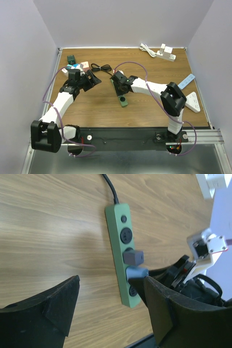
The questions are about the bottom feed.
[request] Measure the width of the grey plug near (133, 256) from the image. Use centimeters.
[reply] 4.3 cm.
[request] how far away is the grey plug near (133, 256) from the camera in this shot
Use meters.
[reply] 0.280 m.
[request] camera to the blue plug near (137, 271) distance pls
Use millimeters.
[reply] 295 mm.
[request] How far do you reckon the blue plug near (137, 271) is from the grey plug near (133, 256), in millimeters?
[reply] 36 mm.
